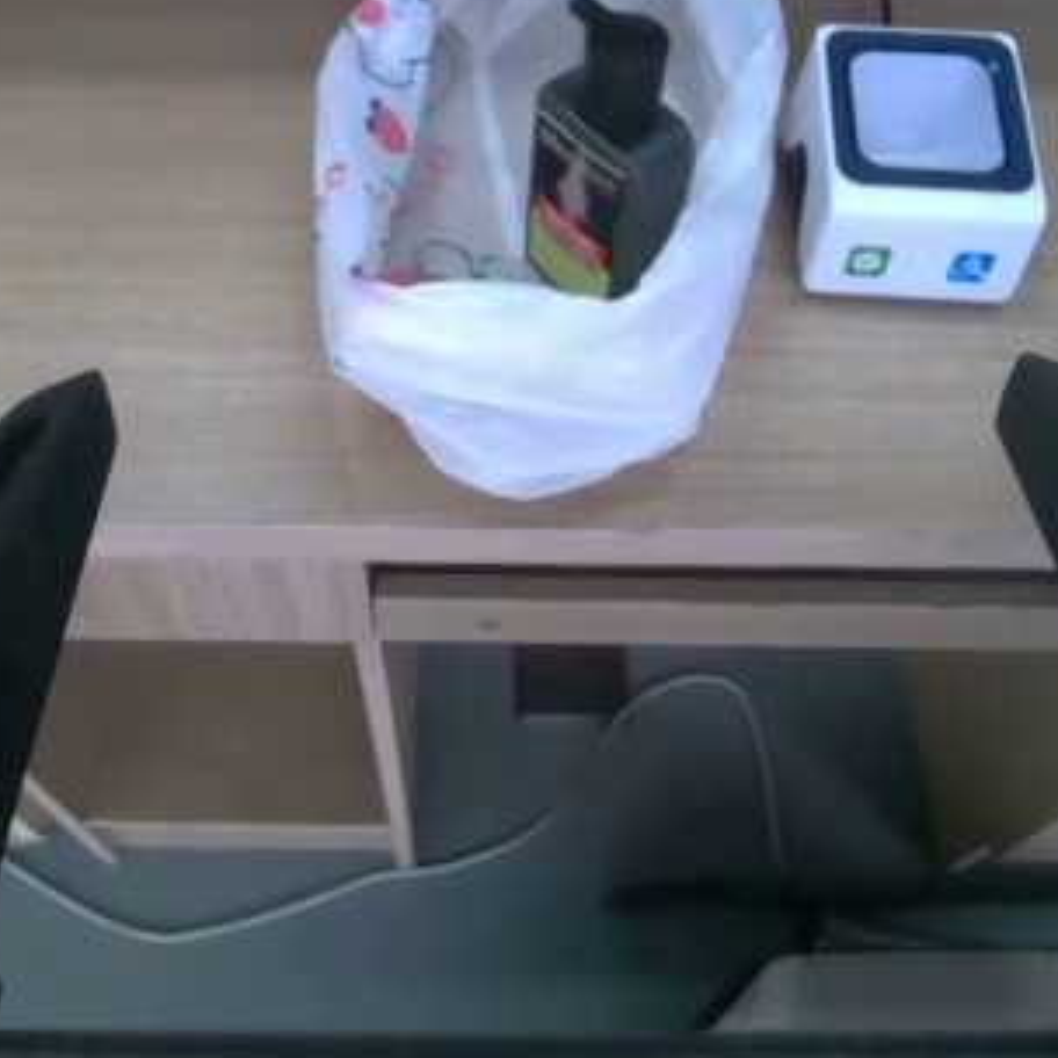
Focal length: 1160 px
Q1. How wide does the box measure?
A1. 9.7 centimetres

Q2. Which is the more faraway one, the bag or the box?
A2. the box

